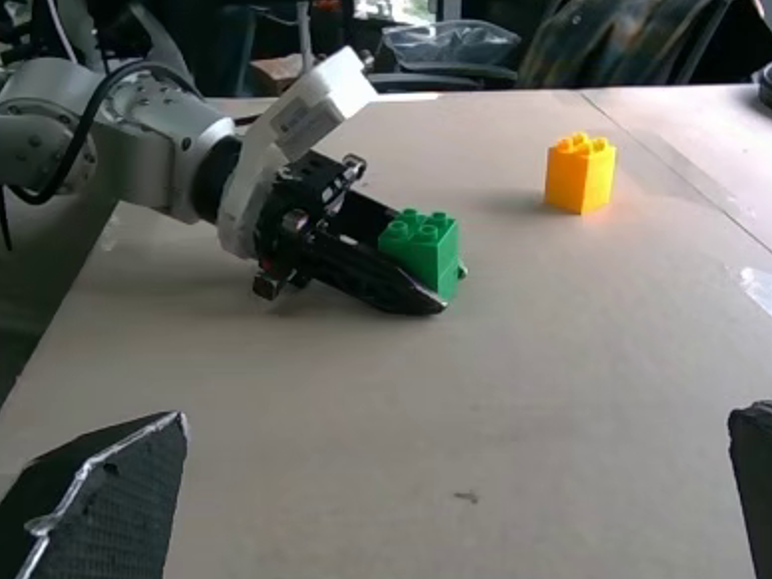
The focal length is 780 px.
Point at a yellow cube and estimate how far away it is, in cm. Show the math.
Location: (579, 162)
Opposite edges: (573, 211), (586, 136)
Apparent span = √((586 - 573)² + (211 - 136)²) = 76 px
Physical span ≈ 4.6 cm
Depth = focal length × physical span / apparent span = 780 × 4.6 / 76 = 47.2 cm
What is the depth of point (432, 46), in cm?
135.0
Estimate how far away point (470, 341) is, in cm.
35.7
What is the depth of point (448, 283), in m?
0.390
